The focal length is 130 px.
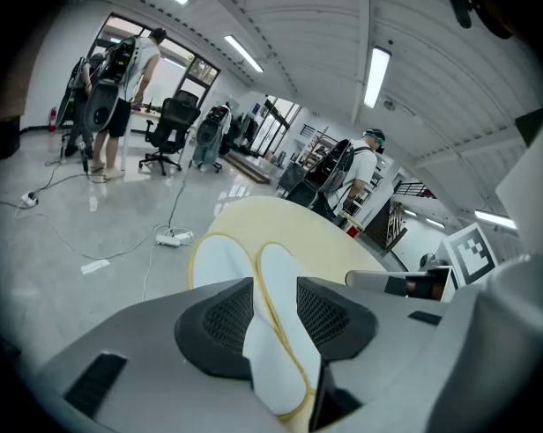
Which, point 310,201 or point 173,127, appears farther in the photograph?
point 173,127

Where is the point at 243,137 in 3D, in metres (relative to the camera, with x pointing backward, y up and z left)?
(-5.037, 3.304, 1.188)

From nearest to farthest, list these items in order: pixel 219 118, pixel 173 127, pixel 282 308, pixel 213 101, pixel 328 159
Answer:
pixel 282 308
pixel 328 159
pixel 173 127
pixel 219 118
pixel 213 101

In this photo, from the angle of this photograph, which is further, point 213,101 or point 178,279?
point 213,101

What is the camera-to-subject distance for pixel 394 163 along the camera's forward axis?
246.9 cm

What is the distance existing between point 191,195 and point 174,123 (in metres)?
0.998

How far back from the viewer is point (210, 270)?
0.591ft

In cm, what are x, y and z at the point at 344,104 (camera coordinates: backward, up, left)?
(-240.4, 277.6, -176.8)

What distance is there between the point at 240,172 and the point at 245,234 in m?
3.605

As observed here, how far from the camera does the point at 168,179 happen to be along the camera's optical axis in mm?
1606

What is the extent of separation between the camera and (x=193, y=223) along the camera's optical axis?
128.9cm

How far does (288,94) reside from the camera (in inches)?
123.53

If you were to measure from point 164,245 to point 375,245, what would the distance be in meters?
6.251

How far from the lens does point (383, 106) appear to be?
1.617 meters

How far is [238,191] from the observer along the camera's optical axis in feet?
8.339

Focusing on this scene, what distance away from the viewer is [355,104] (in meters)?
1.897

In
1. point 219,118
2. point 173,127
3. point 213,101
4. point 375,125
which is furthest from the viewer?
point 213,101

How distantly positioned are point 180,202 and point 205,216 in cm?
35.2

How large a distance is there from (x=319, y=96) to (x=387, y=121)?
6.135 feet

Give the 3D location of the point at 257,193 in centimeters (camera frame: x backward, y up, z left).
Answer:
(-299.8, 53.3, 31.3)

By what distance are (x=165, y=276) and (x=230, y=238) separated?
0.892 meters

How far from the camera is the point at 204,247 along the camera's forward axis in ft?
0.686

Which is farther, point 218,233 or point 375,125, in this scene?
point 375,125
